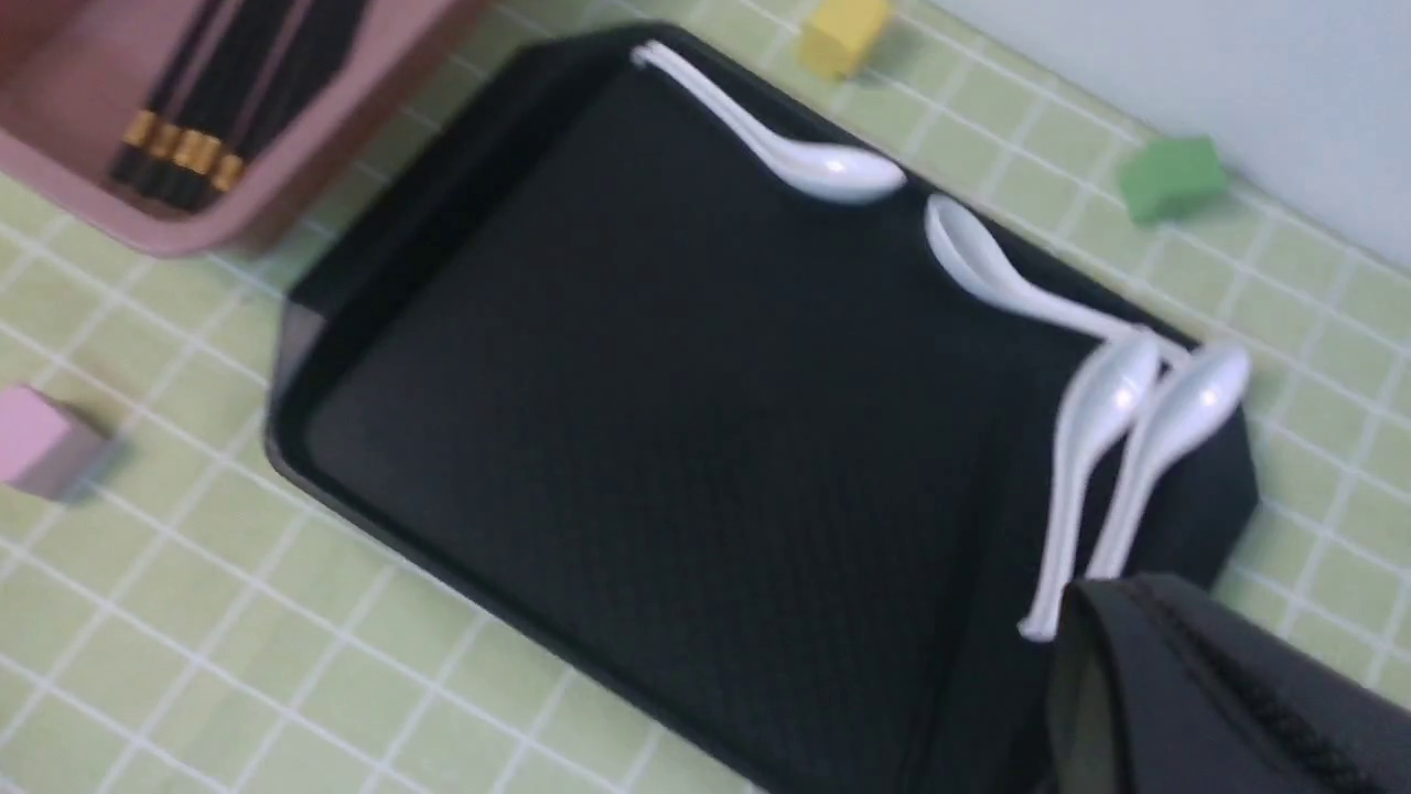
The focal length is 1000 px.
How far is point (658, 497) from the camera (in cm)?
47.3
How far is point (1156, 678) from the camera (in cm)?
9.1
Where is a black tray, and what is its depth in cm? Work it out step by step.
Position in the image: (654, 395)
Endpoints: (388, 191), (1026, 601)
Apparent size = sqrt((1026 - 388)^2 + (601 - 191)^2) = 758 px
Physical size ≈ 35.9 cm
Depth = focal length * physical size / apparent size = 1000 * 35.9 / 758 = 47.4 cm
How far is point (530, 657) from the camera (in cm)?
45.1
